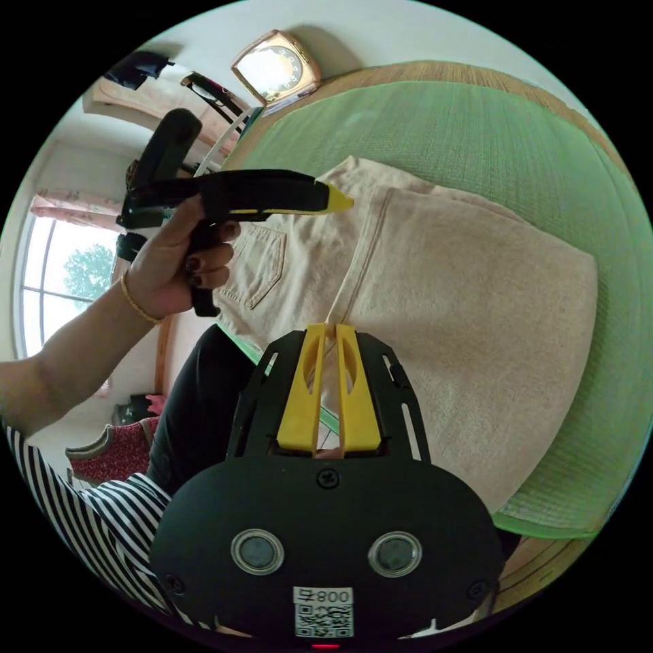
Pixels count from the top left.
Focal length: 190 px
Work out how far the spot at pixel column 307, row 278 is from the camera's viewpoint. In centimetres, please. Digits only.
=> 27.1
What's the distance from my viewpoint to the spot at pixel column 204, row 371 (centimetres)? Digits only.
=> 37.2
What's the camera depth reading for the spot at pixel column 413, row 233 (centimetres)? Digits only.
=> 20.1
